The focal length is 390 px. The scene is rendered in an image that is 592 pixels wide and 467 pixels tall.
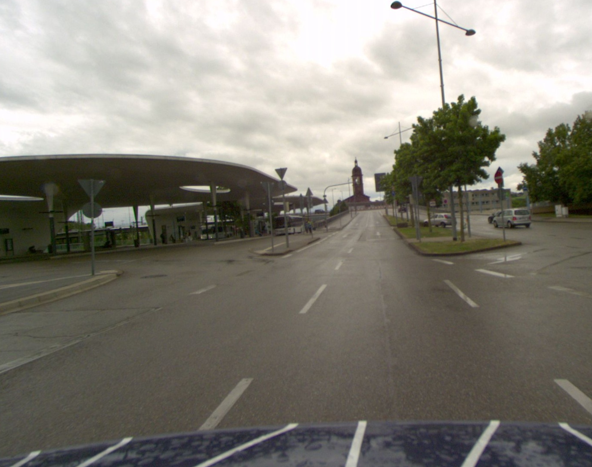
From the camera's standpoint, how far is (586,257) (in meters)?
11.3

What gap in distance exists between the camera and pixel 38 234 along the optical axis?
209ft

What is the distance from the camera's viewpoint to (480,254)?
14577mm

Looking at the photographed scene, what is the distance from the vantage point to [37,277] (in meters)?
19.1

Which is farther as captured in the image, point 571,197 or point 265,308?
point 571,197

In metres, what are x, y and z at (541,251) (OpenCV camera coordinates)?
(9.52, 0.71, 13.70)

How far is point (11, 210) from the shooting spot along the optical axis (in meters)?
59.5

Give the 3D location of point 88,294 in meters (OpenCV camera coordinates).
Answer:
(-5.42, 1.64, 11.88)

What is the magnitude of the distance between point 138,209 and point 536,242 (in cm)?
6227

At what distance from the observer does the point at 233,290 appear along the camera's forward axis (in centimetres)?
1099

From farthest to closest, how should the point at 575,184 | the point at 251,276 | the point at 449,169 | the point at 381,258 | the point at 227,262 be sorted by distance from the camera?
the point at 575,184 → the point at 227,262 → the point at 449,169 → the point at 381,258 → the point at 251,276

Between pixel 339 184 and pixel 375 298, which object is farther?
pixel 339 184

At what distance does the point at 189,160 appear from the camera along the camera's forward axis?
117 feet

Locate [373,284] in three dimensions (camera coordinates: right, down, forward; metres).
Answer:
(2.13, 1.32, 10.09)

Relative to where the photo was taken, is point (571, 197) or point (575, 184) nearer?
point (575, 184)

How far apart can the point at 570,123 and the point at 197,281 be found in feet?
165

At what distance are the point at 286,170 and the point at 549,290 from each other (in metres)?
19.1

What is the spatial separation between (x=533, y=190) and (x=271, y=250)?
35874mm

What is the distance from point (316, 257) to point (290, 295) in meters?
8.90

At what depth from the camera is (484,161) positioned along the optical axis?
52.8 ft

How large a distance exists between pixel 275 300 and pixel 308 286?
5.85ft

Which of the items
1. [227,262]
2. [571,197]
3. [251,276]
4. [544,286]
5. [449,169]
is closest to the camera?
[544,286]

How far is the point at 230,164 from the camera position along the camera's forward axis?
127 ft
